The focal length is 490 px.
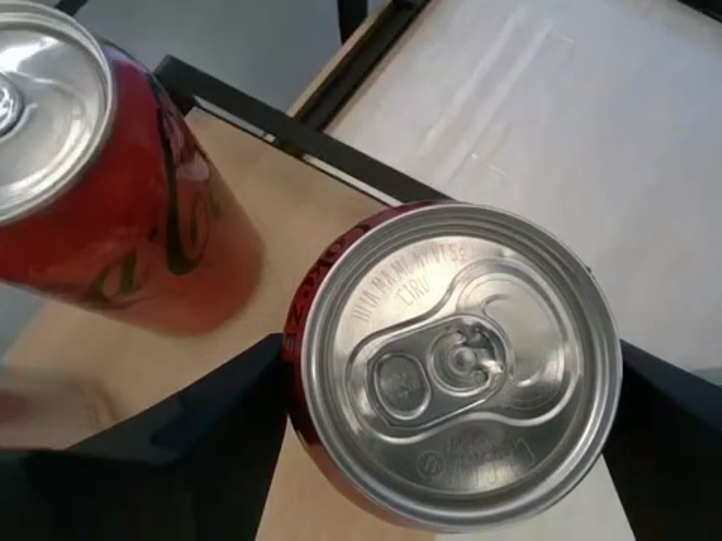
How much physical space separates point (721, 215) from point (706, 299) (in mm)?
72

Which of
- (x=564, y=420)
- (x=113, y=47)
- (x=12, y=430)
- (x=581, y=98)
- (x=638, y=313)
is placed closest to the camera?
(x=564, y=420)

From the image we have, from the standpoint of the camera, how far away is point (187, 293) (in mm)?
155

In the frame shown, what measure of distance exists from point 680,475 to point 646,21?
48.2 cm

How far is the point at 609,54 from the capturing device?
41.5 centimetres

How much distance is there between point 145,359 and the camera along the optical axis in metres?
0.20

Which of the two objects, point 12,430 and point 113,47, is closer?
point 113,47

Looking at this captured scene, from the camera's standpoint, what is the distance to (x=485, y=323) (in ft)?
0.28

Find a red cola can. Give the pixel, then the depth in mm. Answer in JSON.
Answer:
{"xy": [456, 367], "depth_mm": 83}

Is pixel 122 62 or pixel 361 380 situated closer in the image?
pixel 361 380

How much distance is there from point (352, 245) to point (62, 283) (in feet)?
0.24

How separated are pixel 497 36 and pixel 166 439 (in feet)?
1.48

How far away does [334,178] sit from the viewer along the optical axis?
226 mm

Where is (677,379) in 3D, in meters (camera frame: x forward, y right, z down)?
(0.077, 0.051, 0.018)

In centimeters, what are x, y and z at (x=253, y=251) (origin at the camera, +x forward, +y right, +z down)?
(20.1, -4.4, -0.8)

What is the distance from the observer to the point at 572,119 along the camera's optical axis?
15.72 inches

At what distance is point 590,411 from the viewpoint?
0.260 ft

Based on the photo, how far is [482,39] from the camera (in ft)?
1.39
